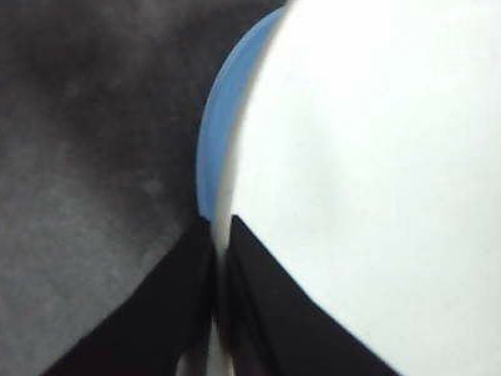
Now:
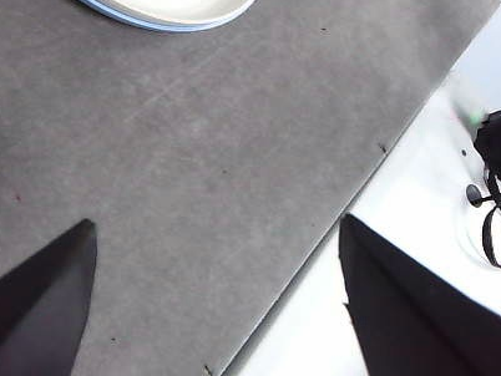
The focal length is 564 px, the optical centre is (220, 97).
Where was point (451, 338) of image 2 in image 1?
on the gripper
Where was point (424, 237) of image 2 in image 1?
out of view
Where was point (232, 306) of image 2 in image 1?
out of view
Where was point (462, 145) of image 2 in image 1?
out of view
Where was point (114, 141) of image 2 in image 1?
out of view
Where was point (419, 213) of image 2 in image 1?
out of view
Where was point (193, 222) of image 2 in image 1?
out of view
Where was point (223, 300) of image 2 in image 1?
out of view
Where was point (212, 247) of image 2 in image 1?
out of view
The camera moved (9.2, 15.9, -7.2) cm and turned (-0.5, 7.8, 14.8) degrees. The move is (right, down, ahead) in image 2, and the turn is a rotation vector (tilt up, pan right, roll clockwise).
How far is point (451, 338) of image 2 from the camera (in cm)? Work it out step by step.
Match in image 1: it moves with the camera, so can't triangulate
Depth ~ 7.5 cm
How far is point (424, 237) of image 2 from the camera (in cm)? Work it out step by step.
Match in image 1: out of view, so can't triangulate
Depth ~ 44.0 cm
